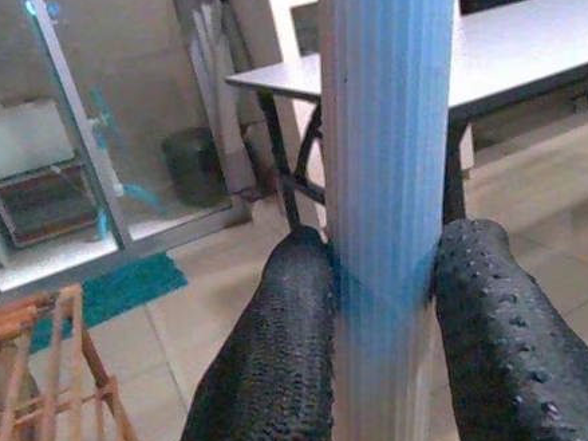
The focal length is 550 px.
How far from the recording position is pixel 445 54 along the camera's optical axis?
82 millimetres

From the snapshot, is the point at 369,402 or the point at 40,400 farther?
the point at 40,400

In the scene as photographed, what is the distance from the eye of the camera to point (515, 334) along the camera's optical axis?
63 mm

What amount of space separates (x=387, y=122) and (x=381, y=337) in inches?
1.60

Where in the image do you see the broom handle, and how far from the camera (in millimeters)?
(386, 158), 86 millimeters

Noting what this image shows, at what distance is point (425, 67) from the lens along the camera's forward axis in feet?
0.26

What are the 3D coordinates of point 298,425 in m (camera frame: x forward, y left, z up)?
(0.058, 0.000, -0.022)

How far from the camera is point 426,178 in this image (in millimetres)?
88

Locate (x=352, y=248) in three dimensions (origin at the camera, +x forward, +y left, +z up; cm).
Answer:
(9.5, -1.0, -0.5)

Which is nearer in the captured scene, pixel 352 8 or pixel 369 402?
pixel 352 8

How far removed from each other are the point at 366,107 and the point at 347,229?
0.02 meters

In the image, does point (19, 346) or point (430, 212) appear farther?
point (19, 346)

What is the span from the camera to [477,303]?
7.4cm

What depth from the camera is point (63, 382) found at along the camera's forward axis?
0.92 m

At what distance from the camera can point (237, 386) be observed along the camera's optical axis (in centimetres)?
6.2

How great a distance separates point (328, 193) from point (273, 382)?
44mm

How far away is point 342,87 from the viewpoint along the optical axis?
0.09m
